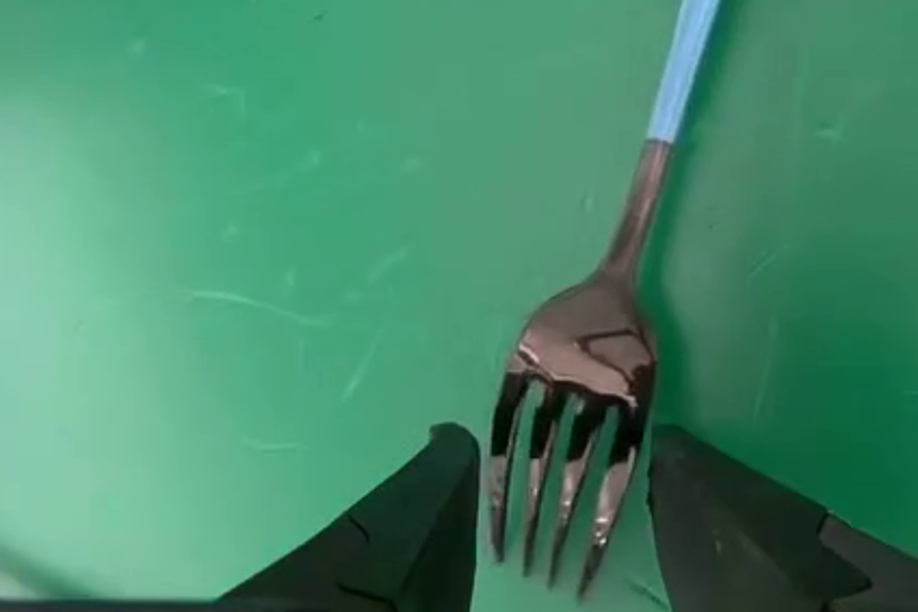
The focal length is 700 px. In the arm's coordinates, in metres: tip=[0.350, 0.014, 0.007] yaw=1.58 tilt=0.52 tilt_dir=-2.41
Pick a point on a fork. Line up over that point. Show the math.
Fork: pixel (583, 427)
Spot straight below the gripper: (581, 454)
Offset right in the picture ≈ 0.000 m
Offset up in the picture ≈ 0.004 m
Picture right, in the arm's axes = (cos(yaw), sin(yaw)) = (cos(1.58), sin(1.58)) = (-0.009, 1.000)
Picture up, in the arm's axes = (-sin(yaw), cos(yaw)) = (-1.000, -0.009)
Move = offset right × picture right + offset up × picture up = 0.000 × (-0.009, 1.000) + 0.004 × (-1.000, -0.009) = (-0.004, 0.000) m
New position = tip + move = (0.350, 0.014) + (-0.004, 0.000) = (0.346, 0.014) m
Distance to move = √((-0.004)² + 0.000²) = 0.004 m
Lined up already (within 0.02 m)? 0.004 < 0.02, so yes
